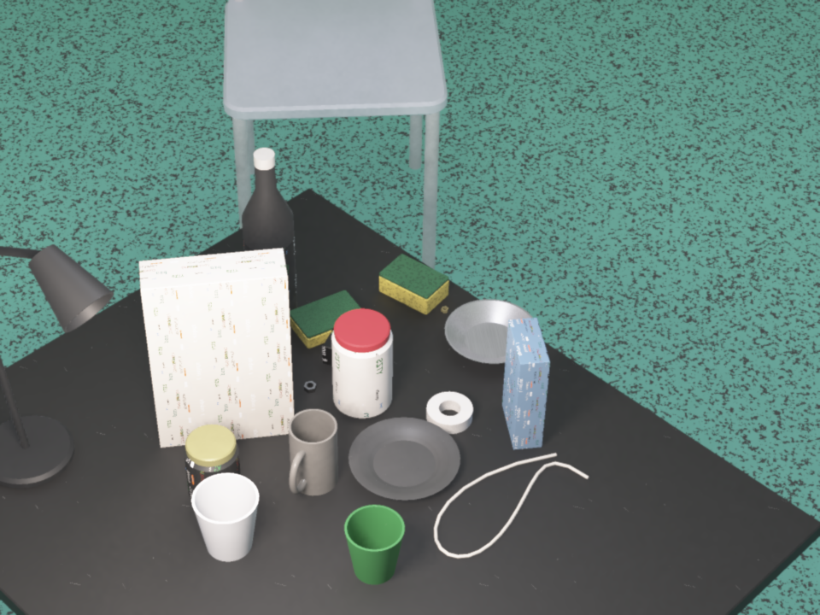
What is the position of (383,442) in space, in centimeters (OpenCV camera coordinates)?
(-3.8, 19.1, 238.0)

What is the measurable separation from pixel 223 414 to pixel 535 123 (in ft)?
6.048

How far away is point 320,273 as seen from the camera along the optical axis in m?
2.655

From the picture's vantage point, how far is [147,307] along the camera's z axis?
2.195m

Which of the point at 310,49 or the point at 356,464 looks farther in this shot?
the point at 310,49

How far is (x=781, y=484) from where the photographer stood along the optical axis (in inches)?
124.68

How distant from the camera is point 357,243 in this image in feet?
8.892

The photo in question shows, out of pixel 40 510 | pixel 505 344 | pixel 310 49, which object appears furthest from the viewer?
pixel 310 49

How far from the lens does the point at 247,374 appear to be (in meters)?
2.305

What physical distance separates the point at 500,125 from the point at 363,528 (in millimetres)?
1951

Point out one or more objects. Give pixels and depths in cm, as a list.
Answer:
- box [219, 343]: 225.8 cm

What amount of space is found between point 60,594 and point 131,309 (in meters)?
0.550

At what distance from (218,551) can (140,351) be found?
0.429 meters

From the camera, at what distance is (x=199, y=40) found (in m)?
4.245

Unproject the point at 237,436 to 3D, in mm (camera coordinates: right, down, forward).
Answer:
(-245, 184, 2385)

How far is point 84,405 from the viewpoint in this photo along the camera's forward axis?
243.5 centimetres

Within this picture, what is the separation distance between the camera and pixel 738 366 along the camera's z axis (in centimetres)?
340.0

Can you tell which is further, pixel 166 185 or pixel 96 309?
pixel 166 185
